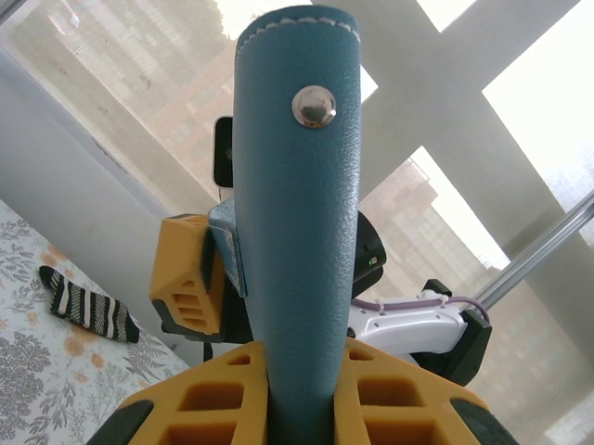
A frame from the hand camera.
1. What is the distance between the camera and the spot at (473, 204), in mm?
~811 mm
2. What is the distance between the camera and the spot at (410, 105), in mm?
~753 mm
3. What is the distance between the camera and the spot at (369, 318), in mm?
~371 mm
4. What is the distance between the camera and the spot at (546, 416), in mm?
~952 mm
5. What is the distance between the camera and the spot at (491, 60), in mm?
~739 mm
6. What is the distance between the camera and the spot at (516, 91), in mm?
~755 mm
